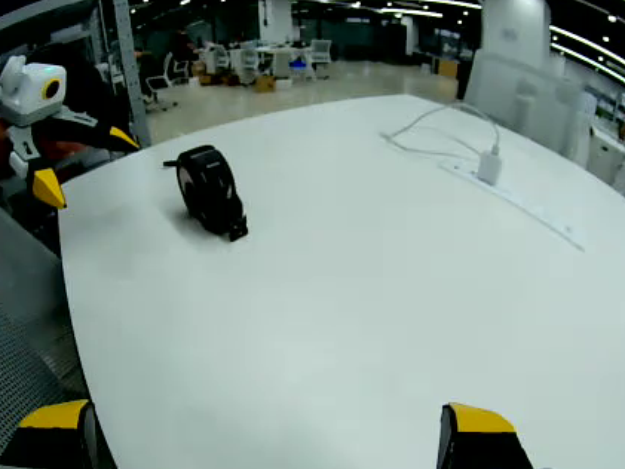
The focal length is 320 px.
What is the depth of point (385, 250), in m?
0.31
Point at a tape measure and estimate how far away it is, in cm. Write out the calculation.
Pixel: (211, 187)
Opposite edges: (188, 150), (236, 239)
Size in pixels = √((236 - 188)² + (239 - 150)²) = 101 px
True size ≈ 10.9 cm
Distance = focal length × true size / size in pixels = 320 × 10.9 / 101 = 34.5 cm
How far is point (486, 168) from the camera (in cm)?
41.6
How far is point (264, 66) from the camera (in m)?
3.53
